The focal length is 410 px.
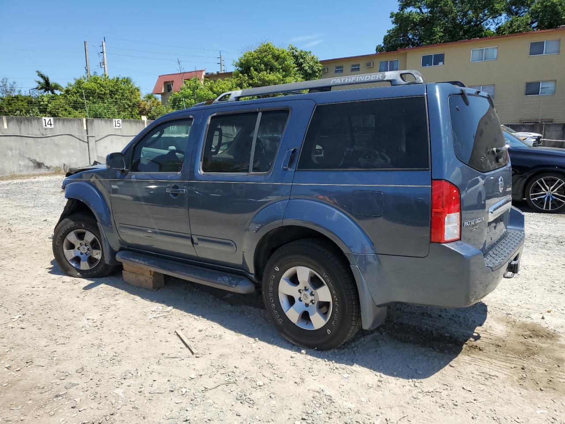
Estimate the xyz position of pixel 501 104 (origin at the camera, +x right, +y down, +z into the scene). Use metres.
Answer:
(14.96, -7.31, 27.91)

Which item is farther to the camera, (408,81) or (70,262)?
(70,262)

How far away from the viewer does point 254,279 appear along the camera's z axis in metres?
3.53

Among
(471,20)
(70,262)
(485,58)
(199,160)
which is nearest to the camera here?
(199,160)

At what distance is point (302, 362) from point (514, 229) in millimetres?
2267

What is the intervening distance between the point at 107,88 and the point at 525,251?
3374 cm

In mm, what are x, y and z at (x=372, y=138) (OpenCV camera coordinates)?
(637, -524, 2896)

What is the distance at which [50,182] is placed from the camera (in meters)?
16.0

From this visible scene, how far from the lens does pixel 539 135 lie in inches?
685

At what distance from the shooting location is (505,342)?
329 centimetres

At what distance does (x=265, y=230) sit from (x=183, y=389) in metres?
1.29

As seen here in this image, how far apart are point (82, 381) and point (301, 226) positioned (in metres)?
1.92

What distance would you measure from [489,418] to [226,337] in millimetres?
2036

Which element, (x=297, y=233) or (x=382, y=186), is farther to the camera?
(x=297, y=233)

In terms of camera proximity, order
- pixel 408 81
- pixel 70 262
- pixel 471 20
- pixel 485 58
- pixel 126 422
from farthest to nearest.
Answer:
pixel 471 20 > pixel 485 58 > pixel 70 262 > pixel 408 81 > pixel 126 422

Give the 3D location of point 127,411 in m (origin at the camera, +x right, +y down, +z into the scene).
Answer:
(-0.98, 1.26, 2.58)

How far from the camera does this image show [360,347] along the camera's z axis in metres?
3.26

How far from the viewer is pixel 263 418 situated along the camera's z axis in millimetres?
2504

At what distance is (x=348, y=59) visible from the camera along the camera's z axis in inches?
1374

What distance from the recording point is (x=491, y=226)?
305cm

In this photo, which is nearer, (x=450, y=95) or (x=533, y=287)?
(x=450, y=95)

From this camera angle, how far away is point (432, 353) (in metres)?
3.15

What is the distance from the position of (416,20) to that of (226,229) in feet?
132
